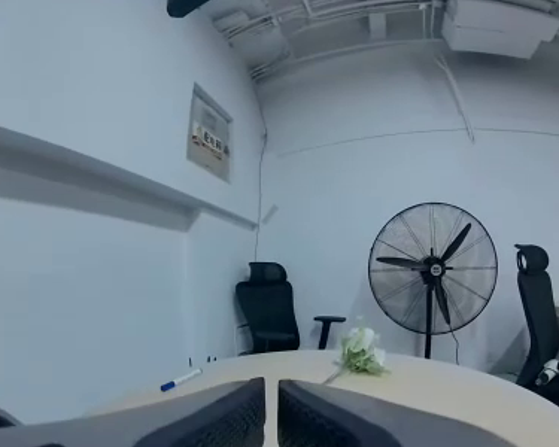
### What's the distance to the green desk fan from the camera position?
This photo doesn't show any green desk fan.

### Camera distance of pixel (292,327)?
Around 1.60 m.

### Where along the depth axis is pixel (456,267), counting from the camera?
Around 1.14 m.

